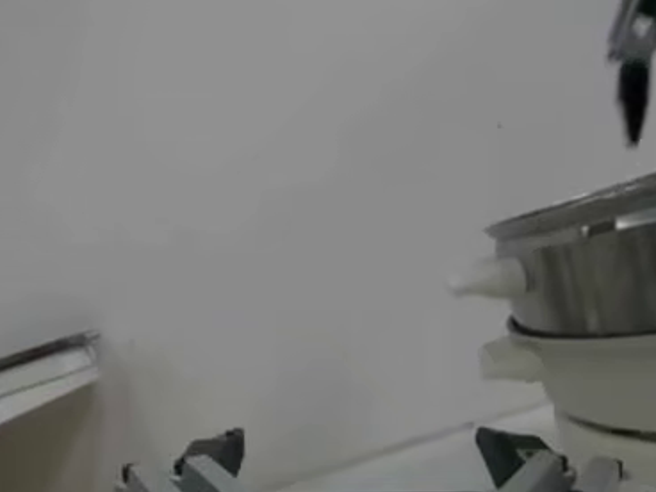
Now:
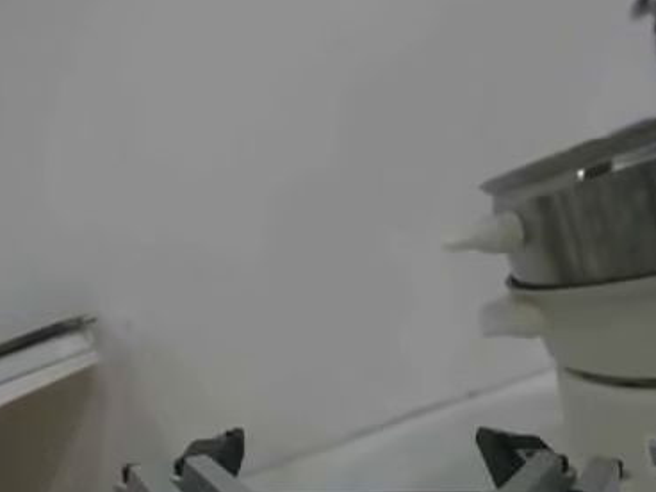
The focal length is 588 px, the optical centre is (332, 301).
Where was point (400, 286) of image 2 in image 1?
[401, 314]
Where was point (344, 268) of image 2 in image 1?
[347, 294]
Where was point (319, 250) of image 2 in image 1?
[323, 275]
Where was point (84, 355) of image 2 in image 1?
[85, 371]
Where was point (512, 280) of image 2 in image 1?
[513, 323]
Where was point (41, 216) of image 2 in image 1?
[48, 231]
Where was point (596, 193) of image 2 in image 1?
[599, 250]
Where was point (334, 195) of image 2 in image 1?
[339, 221]
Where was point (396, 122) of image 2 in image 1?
[403, 152]
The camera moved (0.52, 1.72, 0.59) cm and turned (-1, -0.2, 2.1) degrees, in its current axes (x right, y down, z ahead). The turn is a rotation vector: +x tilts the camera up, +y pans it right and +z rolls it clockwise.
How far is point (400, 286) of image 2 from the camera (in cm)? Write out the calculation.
Match in image 1: (401, 314)
Lens distortion: small
Corrected for the turn = (401, 314) rotated by (1, 0.2, -2.1) degrees = (403, 301)
Parallax in y = 301 - 286 = 15 px
Pixels from centre = 301 - 301 = 0 px
Depth = (focal length · move down - pixels from centre · move ahead) / parallax = (588 · 1.72 - 0 · 0.59) / 15 = (1011.36 - 0) / 15 = 1011.36 / 15 = 67.4 cm
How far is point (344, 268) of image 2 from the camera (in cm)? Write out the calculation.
Match in image 1: (347, 294)
Lens distortion: small
Corrected for the turn = (347, 294) rotated by (1, 0.2, -2.1) degrees = (349, 283)
Parallax in y = 283 - 268 = 15 px
Pixels from centre = 283 - 301 = -18 px
Depth = (focal length · move down - pixels from centre · move ahead) / parallax = (588 · 1.72 - (-18) · 0.59) / 15 = (1011.36 - (-10.62)) / 15 = 1021.98 / 15 = 68.1 cm
